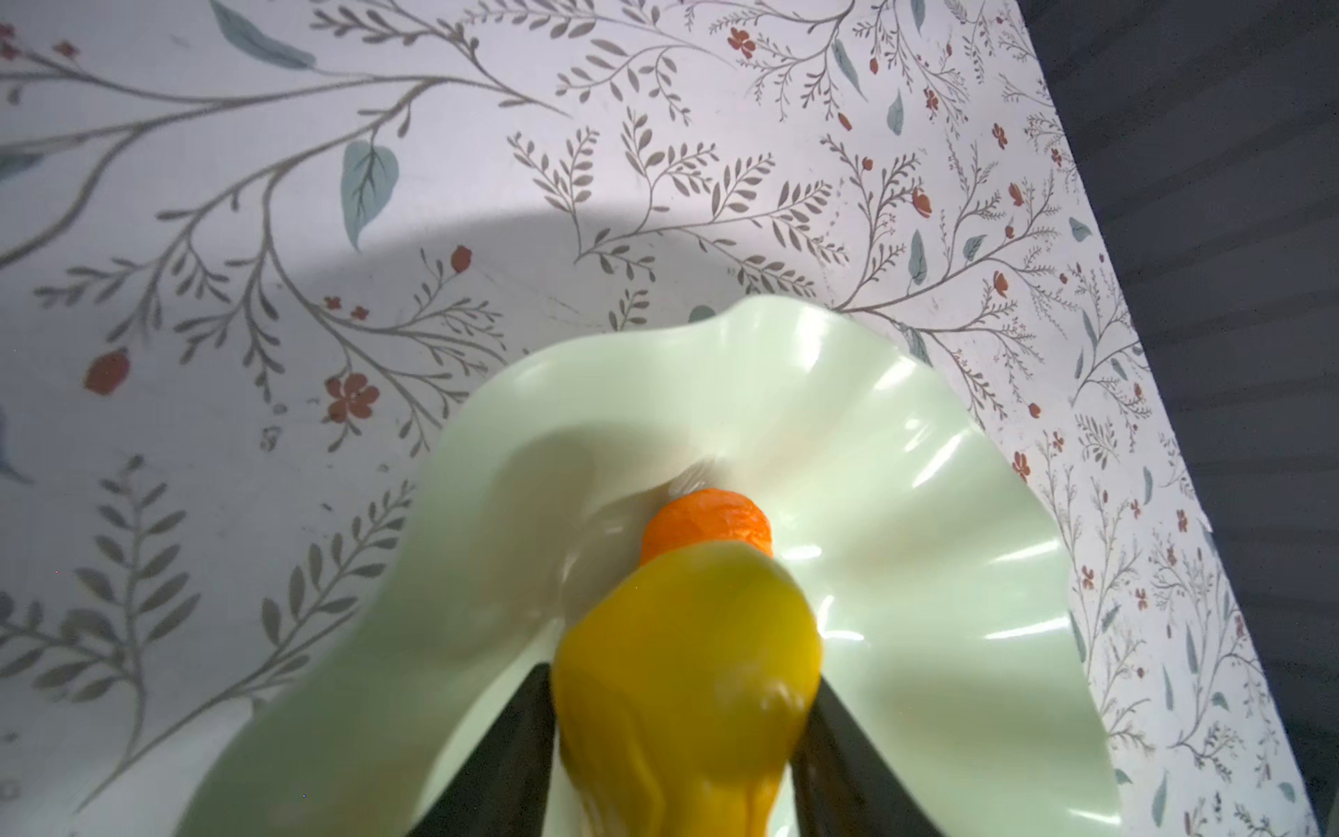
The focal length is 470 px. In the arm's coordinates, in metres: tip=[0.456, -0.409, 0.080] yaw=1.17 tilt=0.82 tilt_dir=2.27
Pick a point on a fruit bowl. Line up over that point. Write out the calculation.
Fruit bowl: at (905, 434)
Spot straight below the gripper: (666, 689)
Gap right in the picture ≈ 0.084 m
Gap up in the picture ≈ 0.056 m
Picture right, in the arm's axes = (cos(yaw), sin(yaw)) = (cos(1.17), sin(1.17)) = (0.390, 0.921)
Picture up, in the arm's axes = (-sin(yaw), cos(yaw)) = (-0.921, 0.390)
Move = gap right × picture right + gap up × picture up = 0.084 × (0.390, 0.921) + 0.056 × (-0.921, 0.390) = (-0.019, 0.099) m
Target = tip + move = (0.456, -0.409) + (-0.019, 0.099) = (0.437, -0.310) m
Length of the move = √((-0.019)² + 0.099²) = 0.101 m
Lined up before moving (within 0.02 m)? 0.101 ≥ 0.02, so no
